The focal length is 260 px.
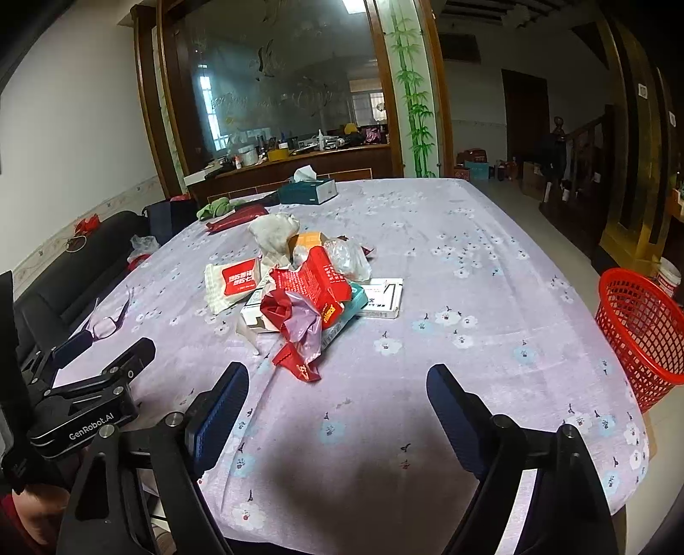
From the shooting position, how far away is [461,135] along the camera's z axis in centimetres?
352.3

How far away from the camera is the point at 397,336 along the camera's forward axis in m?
0.246

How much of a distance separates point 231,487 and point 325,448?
0.076 m

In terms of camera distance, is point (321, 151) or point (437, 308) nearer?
point (437, 308)

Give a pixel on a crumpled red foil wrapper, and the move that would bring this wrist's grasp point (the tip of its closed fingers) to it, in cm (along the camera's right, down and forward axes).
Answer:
(295, 324), offset (-3.4, -1.3, 7.4)

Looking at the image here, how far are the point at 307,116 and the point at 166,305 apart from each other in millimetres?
1235

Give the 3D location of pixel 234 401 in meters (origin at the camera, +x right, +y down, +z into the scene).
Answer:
(-0.040, 0.041, 0.090)

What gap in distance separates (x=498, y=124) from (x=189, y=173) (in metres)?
4.697

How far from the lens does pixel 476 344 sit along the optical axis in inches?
8.54

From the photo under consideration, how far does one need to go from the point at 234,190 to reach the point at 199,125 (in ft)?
2.079

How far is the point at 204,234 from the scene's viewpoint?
630 mm

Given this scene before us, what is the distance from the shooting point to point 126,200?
1285 mm

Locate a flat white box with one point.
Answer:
(383,296)

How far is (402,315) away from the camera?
270 mm

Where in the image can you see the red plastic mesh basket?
(641, 332)

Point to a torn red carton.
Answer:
(318,273)

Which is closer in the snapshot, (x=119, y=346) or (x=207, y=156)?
(x=119, y=346)

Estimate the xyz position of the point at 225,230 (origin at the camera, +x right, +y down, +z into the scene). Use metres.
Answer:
(-0.287, -0.165, 0.617)

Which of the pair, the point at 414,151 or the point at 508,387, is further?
the point at 414,151

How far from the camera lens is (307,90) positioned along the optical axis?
105.2cm

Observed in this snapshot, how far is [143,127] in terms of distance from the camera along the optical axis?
117.8 centimetres
